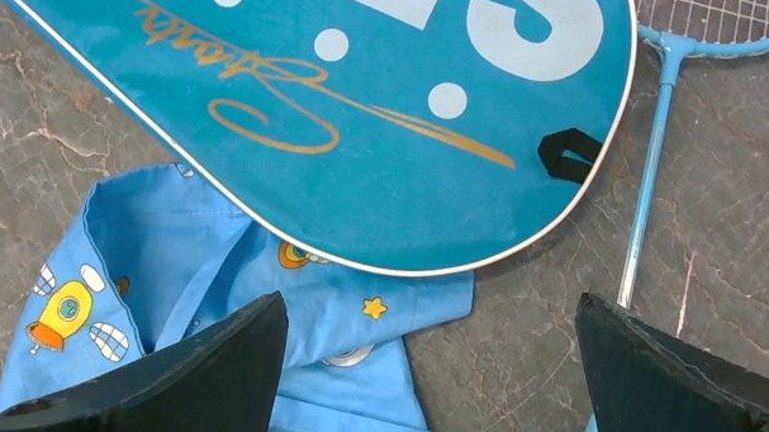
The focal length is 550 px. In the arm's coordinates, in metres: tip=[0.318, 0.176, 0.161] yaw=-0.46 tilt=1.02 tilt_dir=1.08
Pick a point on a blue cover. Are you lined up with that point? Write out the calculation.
Blue cover: pixel (355, 70)
Where the gripper would land if lowered straight down: (417, 309)
Gap right in the picture ~ -0.034 m
Gap up in the picture ~ 0.128 m
Picture right, in the arm's axes = (cos(yaw), sin(yaw)) = (cos(-0.46), sin(-0.46)) = (0.896, -0.444)
Picture up, in the arm's axes = (-sin(yaw), cos(yaw)) = (0.444, 0.896)
Move = gap right * picture right + gap up * picture up = -0.034 * (0.896, -0.444) + 0.128 * (0.444, 0.896) = (0.026, 0.130) m
New position = tip + move = (0.318, 0.176) + (0.026, 0.130) = (0.344, 0.306) m
Distance to move = sqrt(0.026**2 + 0.130**2) = 0.133 m
Lined up (within 0.02 m)? 0.133 >= 0.02, so no
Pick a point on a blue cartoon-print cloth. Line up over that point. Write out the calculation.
Blue cartoon-print cloth: pixel (165, 259)
Where the gripper would land if lowered straight down: (417, 309)
Gap right in the picture ~ -0.133 m
Gap up in the picture ~ 0.026 m
Picture right, in the arm's axes = (cos(yaw), sin(yaw)) = (cos(-0.46), sin(-0.46)) = (0.896, -0.444)
Picture up, in the arm's axes = (-sin(yaw), cos(yaw)) = (0.444, 0.896)
Move = gap right * picture right + gap up * picture up = -0.133 * (0.896, -0.444) + 0.026 * (0.444, 0.896) = (-0.108, 0.082) m
New position = tip + move = (0.318, 0.176) + (-0.108, 0.082) = (0.210, 0.258) m
Distance to move = sqrt((-0.108)**2 + 0.082**2) = 0.136 m
Lined up before moving (within 0.02 m)? 0.136 >= 0.02, so no
